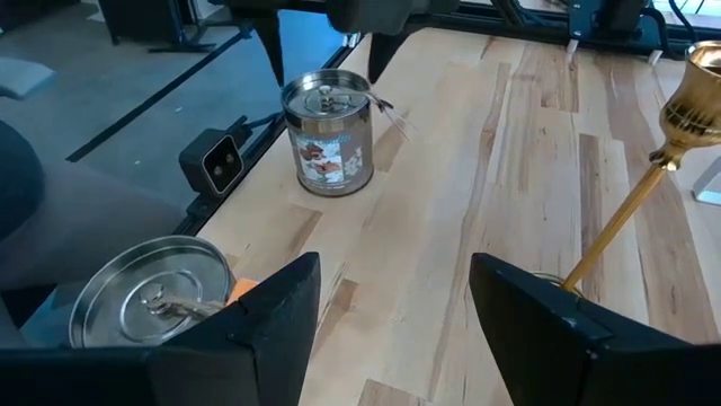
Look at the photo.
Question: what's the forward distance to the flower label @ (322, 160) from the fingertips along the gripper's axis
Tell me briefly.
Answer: Close to 8in.

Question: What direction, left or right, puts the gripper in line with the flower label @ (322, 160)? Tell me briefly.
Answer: From what I can see, left.

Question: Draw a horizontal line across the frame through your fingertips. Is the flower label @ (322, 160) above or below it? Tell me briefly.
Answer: The flower label @ (322, 160) appears above the fingertips in the frame.

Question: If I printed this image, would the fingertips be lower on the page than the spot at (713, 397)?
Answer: No.

